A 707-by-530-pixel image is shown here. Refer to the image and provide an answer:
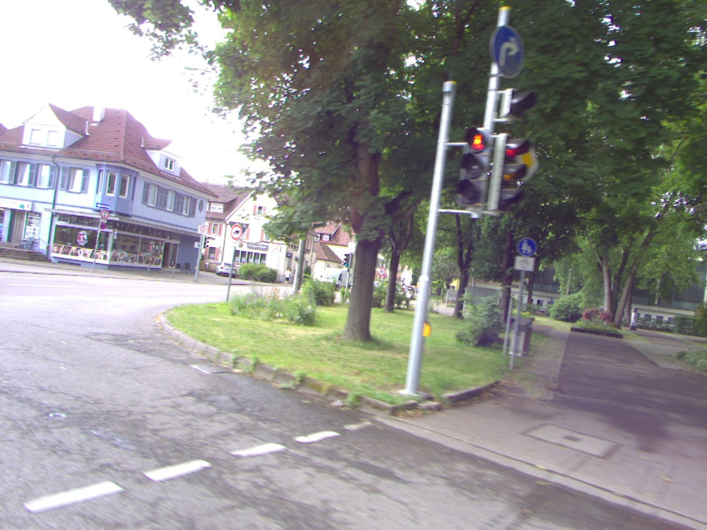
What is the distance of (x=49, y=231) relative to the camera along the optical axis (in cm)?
3691

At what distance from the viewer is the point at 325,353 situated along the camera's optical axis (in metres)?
9.21

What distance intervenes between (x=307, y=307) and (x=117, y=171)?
983 inches

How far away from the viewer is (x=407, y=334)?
16.3 metres

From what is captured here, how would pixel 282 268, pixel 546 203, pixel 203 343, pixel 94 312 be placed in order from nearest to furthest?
pixel 203 343, pixel 94 312, pixel 546 203, pixel 282 268

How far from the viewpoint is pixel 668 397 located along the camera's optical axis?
30.3 ft

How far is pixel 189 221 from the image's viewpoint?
43946 millimetres

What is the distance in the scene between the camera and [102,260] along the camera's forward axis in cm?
3557

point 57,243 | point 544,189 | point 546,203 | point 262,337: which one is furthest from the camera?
point 57,243

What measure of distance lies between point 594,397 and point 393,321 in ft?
42.3

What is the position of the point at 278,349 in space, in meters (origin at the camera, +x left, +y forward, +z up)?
(1.32, 8.93, -1.48)

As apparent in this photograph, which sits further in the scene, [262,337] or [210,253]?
[210,253]

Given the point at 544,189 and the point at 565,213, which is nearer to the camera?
the point at 544,189

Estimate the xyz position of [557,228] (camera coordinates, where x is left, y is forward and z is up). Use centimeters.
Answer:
(-907, 2099, 157)

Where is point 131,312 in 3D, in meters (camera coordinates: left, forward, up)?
(5.98, 13.95, -1.25)

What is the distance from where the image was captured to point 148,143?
4104 cm

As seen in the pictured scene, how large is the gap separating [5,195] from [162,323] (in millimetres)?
33792

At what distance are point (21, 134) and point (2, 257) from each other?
10669 mm

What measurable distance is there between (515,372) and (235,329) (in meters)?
6.52

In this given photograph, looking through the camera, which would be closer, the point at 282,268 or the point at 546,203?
the point at 546,203

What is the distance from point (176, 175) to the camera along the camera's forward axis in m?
42.0

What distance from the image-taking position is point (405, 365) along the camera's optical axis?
891cm

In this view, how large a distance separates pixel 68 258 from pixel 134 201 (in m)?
5.71
